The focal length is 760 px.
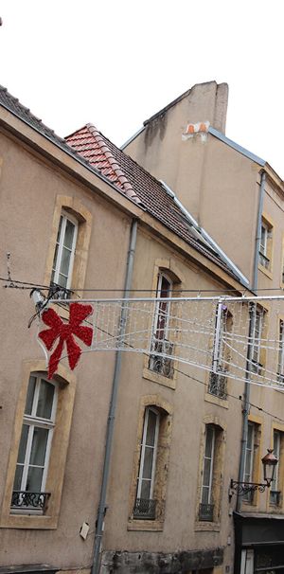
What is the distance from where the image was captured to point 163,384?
14500 mm

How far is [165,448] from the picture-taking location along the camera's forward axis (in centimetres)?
1446

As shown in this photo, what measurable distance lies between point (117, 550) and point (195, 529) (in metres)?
3.03

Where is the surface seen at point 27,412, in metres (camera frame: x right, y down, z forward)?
(-1.71, 1.88, 11.41)

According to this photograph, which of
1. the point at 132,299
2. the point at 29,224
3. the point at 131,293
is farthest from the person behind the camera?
the point at 131,293

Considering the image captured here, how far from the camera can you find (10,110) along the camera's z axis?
35.2ft

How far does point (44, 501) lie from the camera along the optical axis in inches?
450

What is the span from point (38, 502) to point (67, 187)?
493 centimetres

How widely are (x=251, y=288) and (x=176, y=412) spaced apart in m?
4.79

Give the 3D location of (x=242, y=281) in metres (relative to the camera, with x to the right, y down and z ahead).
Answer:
(2.44, -0.13, 18.45)

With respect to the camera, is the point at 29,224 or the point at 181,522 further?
the point at 181,522

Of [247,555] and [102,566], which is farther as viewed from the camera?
[247,555]

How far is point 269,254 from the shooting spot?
20.2 meters

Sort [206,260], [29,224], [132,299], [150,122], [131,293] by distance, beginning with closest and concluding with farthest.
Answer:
[132,299] < [29,224] < [131,293] < [206,260] < [150,122]

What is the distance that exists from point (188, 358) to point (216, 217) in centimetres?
527

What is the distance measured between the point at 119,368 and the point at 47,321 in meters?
2.99

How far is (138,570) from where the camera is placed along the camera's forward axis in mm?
13258

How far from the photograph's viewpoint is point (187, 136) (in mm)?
20891

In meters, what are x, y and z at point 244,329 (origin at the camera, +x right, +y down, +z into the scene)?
(2.43, 1.00, 17.98)

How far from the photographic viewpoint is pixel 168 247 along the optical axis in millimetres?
14953

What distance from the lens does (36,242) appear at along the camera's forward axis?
37.7 ft

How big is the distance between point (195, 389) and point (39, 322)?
5.55 m
